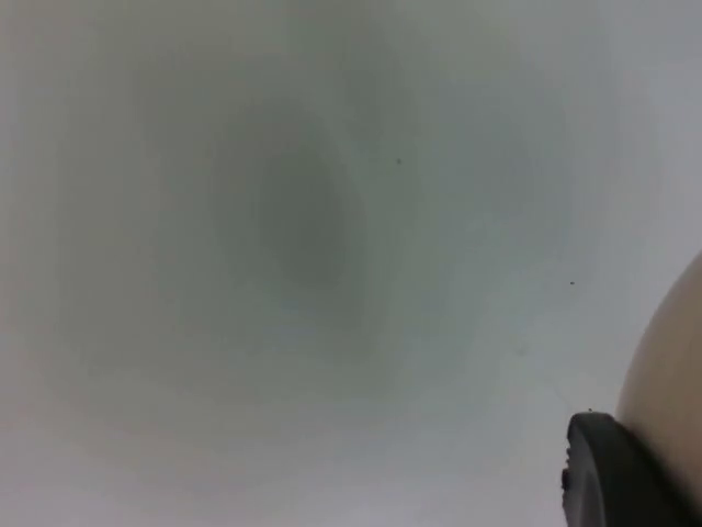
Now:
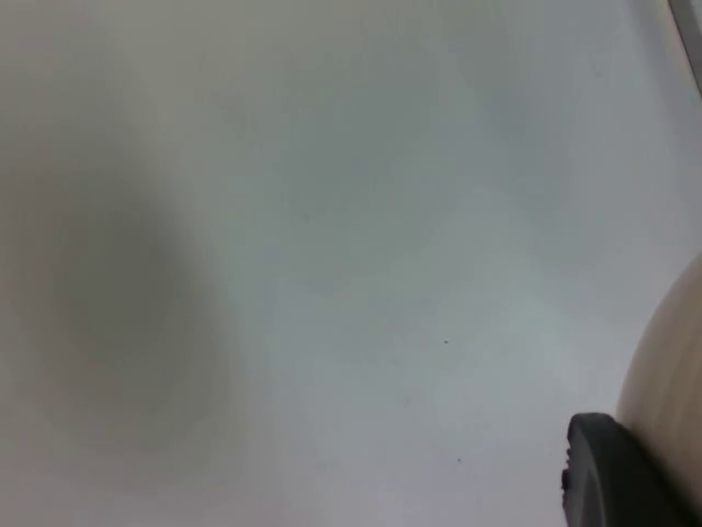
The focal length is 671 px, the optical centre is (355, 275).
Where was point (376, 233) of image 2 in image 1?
[479, 169]
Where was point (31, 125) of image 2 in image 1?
[110, 100]
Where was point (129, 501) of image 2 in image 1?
[230, 450]
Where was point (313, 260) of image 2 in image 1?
[407, 205]
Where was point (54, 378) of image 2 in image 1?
[150, 336]
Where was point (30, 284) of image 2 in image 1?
[121, 251]
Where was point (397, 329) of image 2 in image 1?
[510, 271]
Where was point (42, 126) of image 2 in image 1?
[120, 100]
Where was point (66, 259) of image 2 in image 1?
[153, 224]
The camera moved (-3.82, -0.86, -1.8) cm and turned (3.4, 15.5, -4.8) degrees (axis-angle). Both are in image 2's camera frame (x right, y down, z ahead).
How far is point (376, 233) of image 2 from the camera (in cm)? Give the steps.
Same point in image 1: (479, 169)
Lens distortion: small
Without the rotation = (479, 169) rotated by (-3.4, -15.5, 4.8) degrees = (302, 214)
Disparity in x = 302 - 376 = -74 px
Pixels from centre = 302 - 355 = -53 px
Depth = (focal length * move right - pixels from centre * move ahead) / disparity = (671 * (-3.82) - (-53) * (-1.8)) / (-74) = (-2563.22 - 95.4) / (-74) = -2658.62 / (-74) = 35.9 cm
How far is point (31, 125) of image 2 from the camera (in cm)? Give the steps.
Same point in image 1: (110, 100)
Lens distortion: small
Without the rotation = (110, 100) rotated by (-3.4, -15.5, 4.8) degrees = (-101, 89)
Disparity in x = -101 - 31 = -132 px
Pixels from centre = -101 - 355 = -456 px
Depth = (focal length * move right - pixels from centre * move ahead) / disparity = (671 * (-3.82) - (-456) * (-1.8)) / (-132) = (-2563.22 - 820.8) / (-132) = -3384.02 / (-132) = 25.6 cm
